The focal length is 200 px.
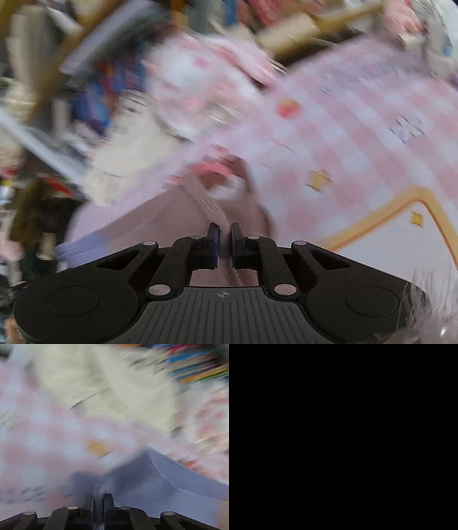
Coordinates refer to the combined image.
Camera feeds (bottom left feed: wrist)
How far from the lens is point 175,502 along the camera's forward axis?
20.5 centimetres

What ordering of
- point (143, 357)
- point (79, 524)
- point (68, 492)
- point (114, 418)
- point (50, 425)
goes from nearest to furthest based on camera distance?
point (79, 524) → point (68, 492) → point (50, 425) → point (114, 418) → point (143, 357)

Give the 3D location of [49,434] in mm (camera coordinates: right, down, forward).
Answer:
(-89, -4, 271)

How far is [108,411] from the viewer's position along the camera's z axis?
0.372 metres

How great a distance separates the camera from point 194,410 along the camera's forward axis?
443mm

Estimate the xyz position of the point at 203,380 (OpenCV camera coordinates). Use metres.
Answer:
(0.261, -0.167, 0.537)

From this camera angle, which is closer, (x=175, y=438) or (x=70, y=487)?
(x=70, y=487)

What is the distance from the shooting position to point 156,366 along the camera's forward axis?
0.447 meters

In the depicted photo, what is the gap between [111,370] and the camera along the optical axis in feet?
1.236

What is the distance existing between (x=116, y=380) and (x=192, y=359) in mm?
253

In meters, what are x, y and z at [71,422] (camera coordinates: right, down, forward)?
(-0.067, -0.023, 0.314)

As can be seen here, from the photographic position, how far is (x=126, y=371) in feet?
1.312

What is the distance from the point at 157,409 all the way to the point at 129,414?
0.076 meters

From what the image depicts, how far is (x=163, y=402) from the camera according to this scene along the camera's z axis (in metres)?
0.442

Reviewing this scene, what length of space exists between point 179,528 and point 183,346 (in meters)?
0.497

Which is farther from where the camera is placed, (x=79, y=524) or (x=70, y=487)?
(x=70, y=487)

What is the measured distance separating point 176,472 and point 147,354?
31.2 cm

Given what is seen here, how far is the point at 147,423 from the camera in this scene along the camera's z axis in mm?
425

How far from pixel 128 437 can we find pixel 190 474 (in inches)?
6.09

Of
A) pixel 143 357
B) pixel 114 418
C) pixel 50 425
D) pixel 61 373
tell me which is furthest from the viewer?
pixel 143 357

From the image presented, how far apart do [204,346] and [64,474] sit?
0.477 metres

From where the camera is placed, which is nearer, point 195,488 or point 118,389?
point 195,488

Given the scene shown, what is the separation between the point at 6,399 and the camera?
0.272 m
